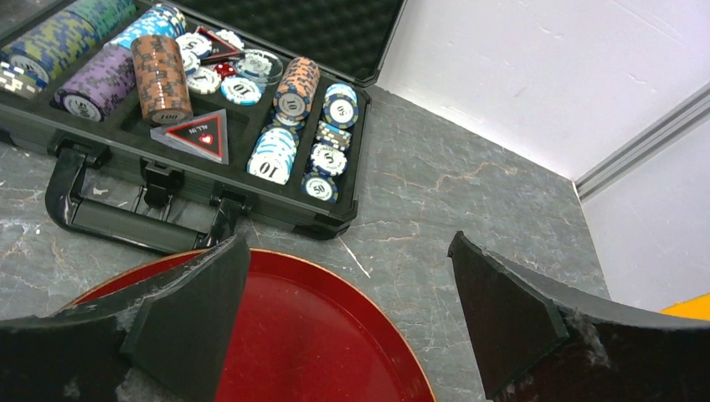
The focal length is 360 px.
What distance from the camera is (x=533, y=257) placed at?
1.554 feet

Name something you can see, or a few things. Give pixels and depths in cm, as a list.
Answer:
- poker chip case [109,144]: 28.0 cm

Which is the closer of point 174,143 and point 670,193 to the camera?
point 174,143

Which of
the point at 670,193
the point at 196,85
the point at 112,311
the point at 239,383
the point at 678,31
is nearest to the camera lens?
the point at 112,311

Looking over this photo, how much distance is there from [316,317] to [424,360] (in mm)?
108

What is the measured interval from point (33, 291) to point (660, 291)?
2.210 feet

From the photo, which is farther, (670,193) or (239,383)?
(670,193)

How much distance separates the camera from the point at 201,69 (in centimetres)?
36.0

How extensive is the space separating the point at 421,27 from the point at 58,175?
47.0 cm

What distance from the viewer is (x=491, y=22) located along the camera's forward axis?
502mm

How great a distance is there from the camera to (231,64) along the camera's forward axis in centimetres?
39.4

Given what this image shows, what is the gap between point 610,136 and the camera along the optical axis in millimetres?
590

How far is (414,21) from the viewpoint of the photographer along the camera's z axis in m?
0.518

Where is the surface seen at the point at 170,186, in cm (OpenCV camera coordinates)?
(-15.0, -1.3, 29.5)

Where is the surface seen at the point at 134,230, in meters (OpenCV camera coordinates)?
(-0.170, 0.022, 0.280)

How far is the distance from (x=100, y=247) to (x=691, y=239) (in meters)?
0.666

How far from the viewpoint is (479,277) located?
0.388 feet

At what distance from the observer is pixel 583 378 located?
6.6 centimetres
